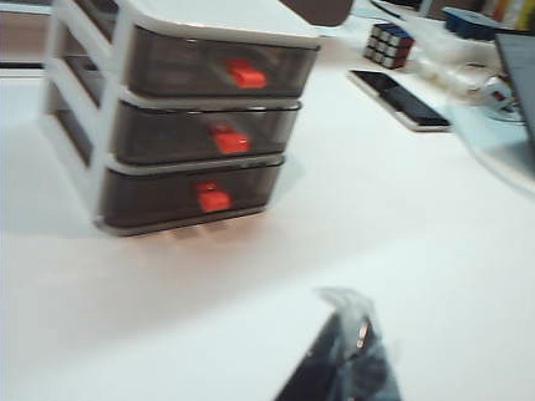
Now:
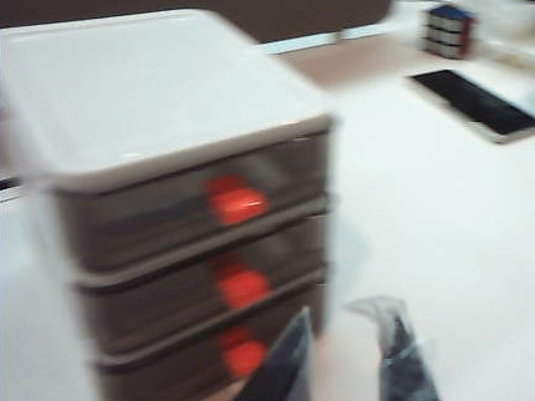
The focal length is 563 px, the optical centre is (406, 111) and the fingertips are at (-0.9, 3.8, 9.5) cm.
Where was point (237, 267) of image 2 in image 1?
[229, 129]
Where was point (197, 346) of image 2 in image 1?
[183, 181]
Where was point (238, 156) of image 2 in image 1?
[254, 45]
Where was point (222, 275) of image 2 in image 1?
[216, 132]
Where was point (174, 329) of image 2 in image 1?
[173, 160]
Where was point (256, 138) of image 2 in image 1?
[268, 38]
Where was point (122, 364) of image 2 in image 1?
[129, 174]
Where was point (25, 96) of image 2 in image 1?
out of view
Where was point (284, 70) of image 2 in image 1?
[286, 8]
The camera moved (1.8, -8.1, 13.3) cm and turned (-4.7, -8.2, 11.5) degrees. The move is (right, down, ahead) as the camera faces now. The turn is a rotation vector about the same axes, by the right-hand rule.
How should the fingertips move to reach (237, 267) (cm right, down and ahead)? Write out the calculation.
In image 1: (229, 129)
Lens distortion: small
Without the rotation = (229, 129) rotated by (4.7, 8.2, -11.5) degrees = (316, 109)
Shift in y = 109 - 267 = -158 px
Pixels from centre = 109 - 111 = -2 px
Depth = (focal length * move down - pixels from centre * move ahead) / shift = (563 * (-8.1) - (-2) * 13.3) / (-158) = (-4560.3 - (-26.6)) / (-158) = -4533.7 / (-158) = 28.7 cm
Right of the camera = (x - centre x) * depth / focal length = (237 - 406) * 28.7 / 563 = -8.6 cm
Down from the camera = (y - centre y) * depth / focal length = (267 - 111) * 28.7 / 563 = 8.0 cm
From the fingertips = (right, down, depth) - fingertips = (-8.6, 8.0, 28.7) - (-0.9, 3.8, 9.5) = (-7.7, 4.2, 19.2) cm
Between the fingers? no
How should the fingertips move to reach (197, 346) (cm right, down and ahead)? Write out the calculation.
In image 1: (183, 181)
Lens distortion: small
Without the rotation = (183, 181) rotated by (4.7, 8.2, -11.5) degrees = (286, 166)
Shift in y = 166 - 346 = -180 px
Pixels from centre = 166 - 111 = 55 px
Depth = (focal length * move down - pixels from centre * move ahead) / shift = (563 * (-8.1) - 55 * 13.3) / (-180) = (-4560.3 - 731.5) / (-180) = -5291.8 / (-180) = 29.4 cm
Right of the camera = (x - centre x) * depth / focal length = (197 - 406) * 29.4 / 563 = -10.9 cm
Down from the camera = (y - centre y) * depth / focal length = (346 - 111) * 29.4 / 563 = 12.3 cm
From the fingertips = (right, down, depth) - fingertips = (-10.9, 12.3, 29.4) - (-0.9, 3.8, 9.5) = (-10.0, 8.5, 19.9) cm
Between the fingers? no
